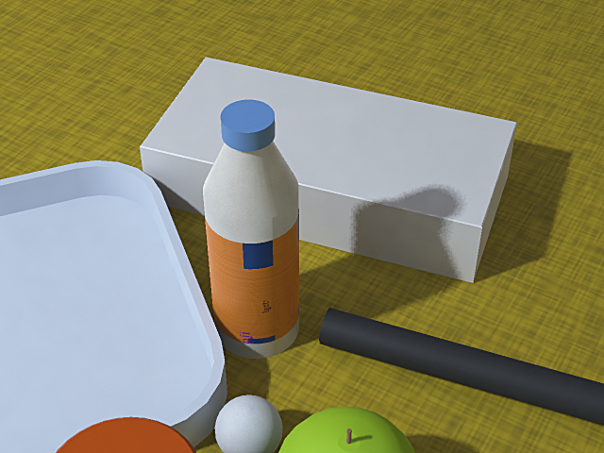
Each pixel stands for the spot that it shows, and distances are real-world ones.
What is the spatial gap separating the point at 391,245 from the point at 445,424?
0.464 feet

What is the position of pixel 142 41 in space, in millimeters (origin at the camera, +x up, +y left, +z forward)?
(167, 143, 942)

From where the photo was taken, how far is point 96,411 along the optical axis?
2.115 ft

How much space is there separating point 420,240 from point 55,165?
11.74 inches

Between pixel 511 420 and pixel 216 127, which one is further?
pixel 216 127

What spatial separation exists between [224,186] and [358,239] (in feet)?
0.558

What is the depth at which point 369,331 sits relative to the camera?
0.662 m

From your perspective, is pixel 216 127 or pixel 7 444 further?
pixel 216 127

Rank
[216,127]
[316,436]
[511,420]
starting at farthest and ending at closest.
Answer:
[216,127] → [511,420] → [316,436]

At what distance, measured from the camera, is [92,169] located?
0.770m

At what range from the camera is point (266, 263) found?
61.9cm

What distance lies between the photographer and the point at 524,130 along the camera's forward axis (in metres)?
0.849

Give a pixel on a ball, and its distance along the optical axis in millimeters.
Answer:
(248,426), 595 millimeters

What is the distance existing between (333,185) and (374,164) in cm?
3.6

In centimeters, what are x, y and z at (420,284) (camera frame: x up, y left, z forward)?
(-4.0, -8.2, 72.6)

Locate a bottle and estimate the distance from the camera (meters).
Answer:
(253, 235), 0.601 meters

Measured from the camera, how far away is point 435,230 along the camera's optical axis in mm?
705

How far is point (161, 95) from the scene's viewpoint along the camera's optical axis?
883 millimetres

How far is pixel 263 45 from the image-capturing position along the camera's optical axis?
0.937 meters
